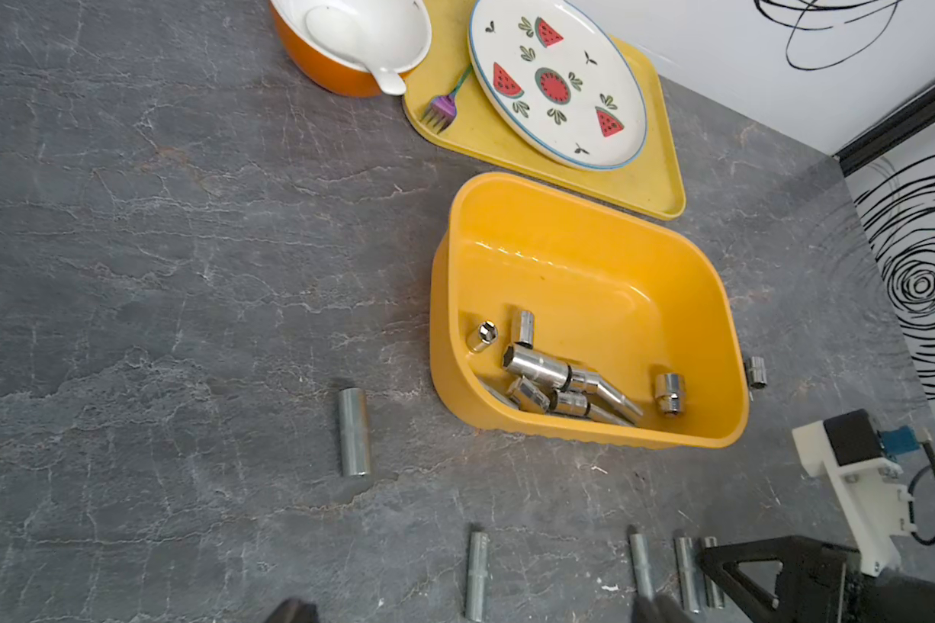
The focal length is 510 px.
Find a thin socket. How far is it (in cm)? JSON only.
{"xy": [353, 397], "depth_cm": 30.3}
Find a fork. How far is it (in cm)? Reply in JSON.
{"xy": [440, 115], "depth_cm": 42.7}
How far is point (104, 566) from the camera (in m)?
0.236
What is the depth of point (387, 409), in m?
0.323
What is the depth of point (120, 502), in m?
0.247
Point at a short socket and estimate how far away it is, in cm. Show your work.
Location: (526, 363)
Edge pixels: (504, 354), (567, 380)
Size in the image = sqrt((567 - 504)^2 + (380 - 354)^2) = 68 px
True size ≈ 5.0 cm
Distance from the camera = focal length * true size / size in the image = 510 * 5.0 / 68 = 37.5 cm
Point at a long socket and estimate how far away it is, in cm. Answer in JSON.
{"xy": [684, 544], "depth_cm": 38.1}
